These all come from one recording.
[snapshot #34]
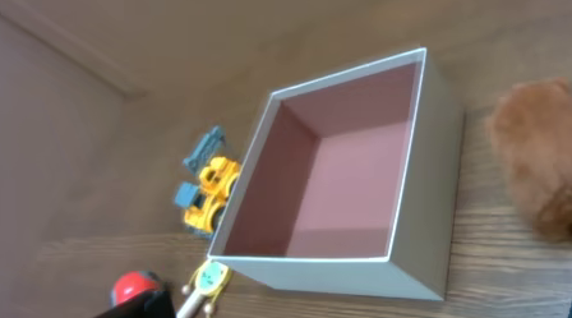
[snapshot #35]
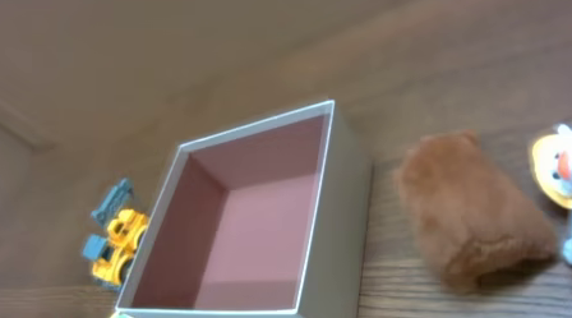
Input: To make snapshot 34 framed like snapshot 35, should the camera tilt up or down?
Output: up
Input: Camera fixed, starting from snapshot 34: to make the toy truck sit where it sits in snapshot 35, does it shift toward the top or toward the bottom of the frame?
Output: toward the bottom
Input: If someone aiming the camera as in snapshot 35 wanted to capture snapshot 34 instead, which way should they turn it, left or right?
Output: left
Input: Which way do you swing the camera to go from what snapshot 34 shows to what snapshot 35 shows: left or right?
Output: right
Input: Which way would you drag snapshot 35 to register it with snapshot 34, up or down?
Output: up
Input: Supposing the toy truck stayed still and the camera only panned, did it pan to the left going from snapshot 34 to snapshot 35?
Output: no
